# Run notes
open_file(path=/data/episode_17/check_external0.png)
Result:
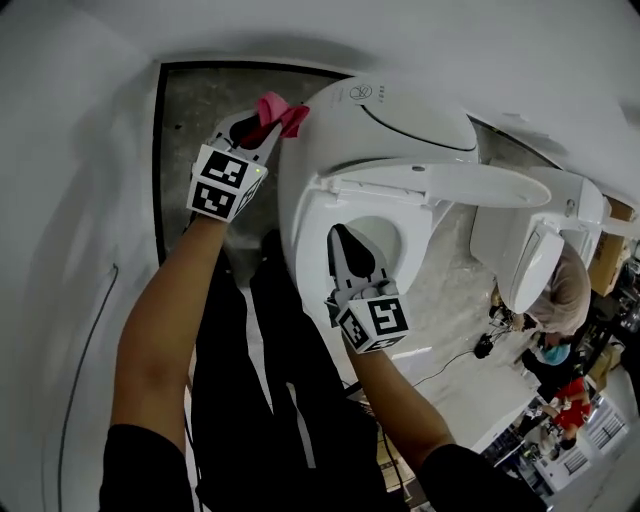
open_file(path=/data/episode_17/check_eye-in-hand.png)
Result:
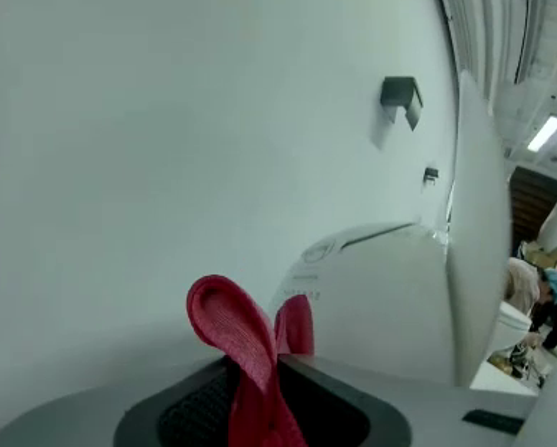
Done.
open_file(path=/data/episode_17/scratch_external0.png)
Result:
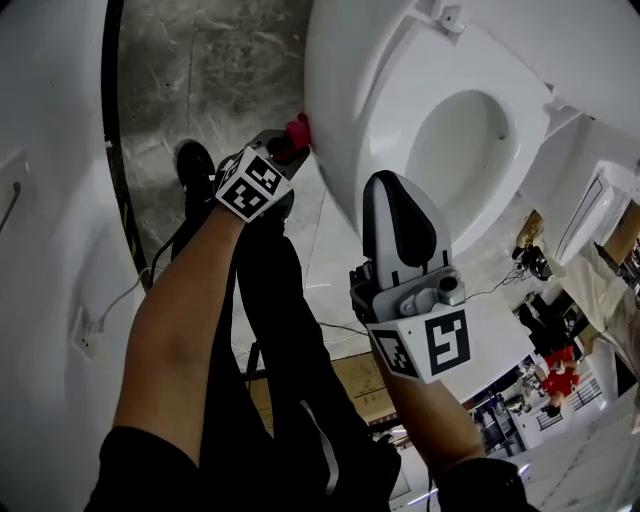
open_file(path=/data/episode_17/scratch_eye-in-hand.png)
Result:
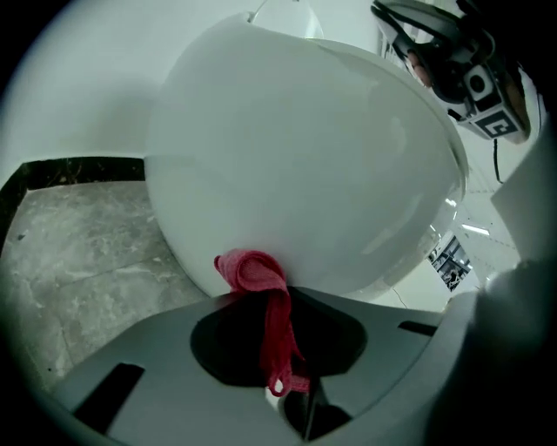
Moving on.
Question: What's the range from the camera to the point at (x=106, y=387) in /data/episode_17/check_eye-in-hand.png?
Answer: 23.3 cm

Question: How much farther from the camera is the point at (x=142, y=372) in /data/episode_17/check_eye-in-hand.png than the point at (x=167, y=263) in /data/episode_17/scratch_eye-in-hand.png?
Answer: 5.5 cm

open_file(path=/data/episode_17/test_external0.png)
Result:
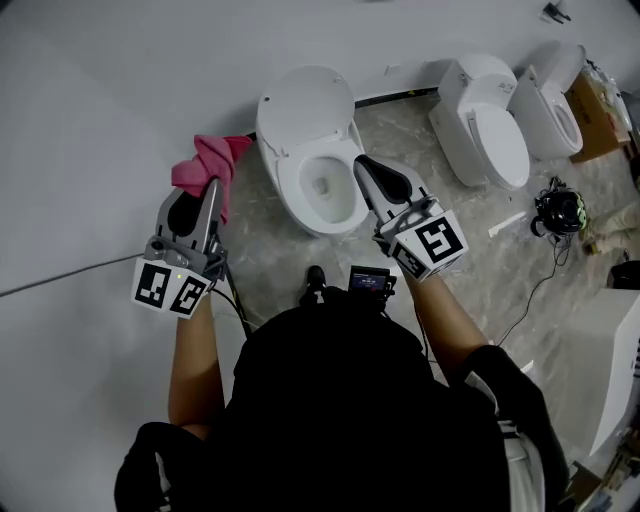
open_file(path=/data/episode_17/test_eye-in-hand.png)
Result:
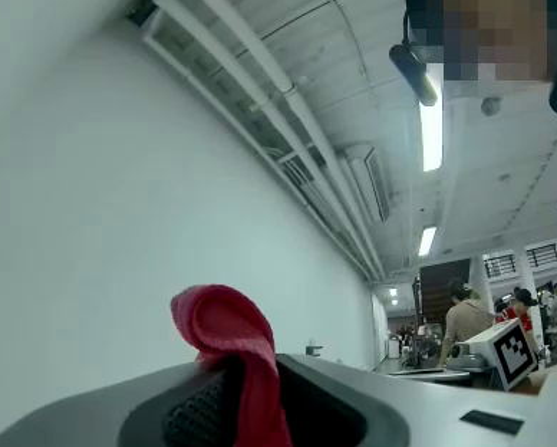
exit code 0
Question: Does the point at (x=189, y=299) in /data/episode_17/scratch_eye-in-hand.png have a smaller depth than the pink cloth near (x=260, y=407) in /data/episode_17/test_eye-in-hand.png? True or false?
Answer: false

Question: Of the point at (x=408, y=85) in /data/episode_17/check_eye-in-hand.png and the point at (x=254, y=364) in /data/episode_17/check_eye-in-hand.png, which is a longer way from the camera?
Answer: the point at (x=408, y=85) in /data/episode_17/check_eye-in-hand.png

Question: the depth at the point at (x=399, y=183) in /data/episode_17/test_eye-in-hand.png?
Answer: 208.7 cm

